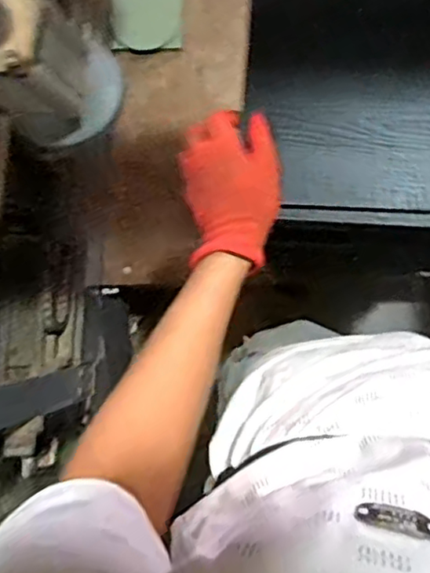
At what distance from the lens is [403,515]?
250 millimetres

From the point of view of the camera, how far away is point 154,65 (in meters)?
1.202

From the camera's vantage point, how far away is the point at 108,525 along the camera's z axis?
0.298 meters

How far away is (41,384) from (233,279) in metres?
0.611

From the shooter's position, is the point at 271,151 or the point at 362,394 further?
the point at 271,151

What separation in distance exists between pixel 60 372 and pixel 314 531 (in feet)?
2.867

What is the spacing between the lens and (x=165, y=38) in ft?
3.942

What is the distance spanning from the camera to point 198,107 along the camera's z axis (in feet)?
3.905

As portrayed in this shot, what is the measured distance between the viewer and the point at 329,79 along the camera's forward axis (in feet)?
1.867

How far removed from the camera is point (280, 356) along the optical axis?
57.8 centimetres

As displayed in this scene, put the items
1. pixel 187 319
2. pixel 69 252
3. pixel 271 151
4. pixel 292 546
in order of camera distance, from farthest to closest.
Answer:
pixel 69 252 > pixel 271 151 > pixel 187 319 > pixel 292 546

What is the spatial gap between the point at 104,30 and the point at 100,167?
28.8 centimetres

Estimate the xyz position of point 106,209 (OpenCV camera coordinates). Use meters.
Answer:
(-0.204, -0.160, 1.176)

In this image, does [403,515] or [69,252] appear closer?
[403,515]

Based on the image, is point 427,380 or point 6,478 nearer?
point 427,380

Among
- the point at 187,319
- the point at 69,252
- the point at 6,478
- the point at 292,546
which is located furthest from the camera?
the point at 69,252

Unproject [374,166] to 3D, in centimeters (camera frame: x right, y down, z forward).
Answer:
(16.1, -12.2, 56.1)

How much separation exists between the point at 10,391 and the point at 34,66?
693 millimetres

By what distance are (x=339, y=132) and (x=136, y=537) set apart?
0.406 m

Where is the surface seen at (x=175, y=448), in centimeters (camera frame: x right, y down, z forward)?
(-2.3, 10.8, 45.7)

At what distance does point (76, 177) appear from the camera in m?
1.132

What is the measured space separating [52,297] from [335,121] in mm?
633

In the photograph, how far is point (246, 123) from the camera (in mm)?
569
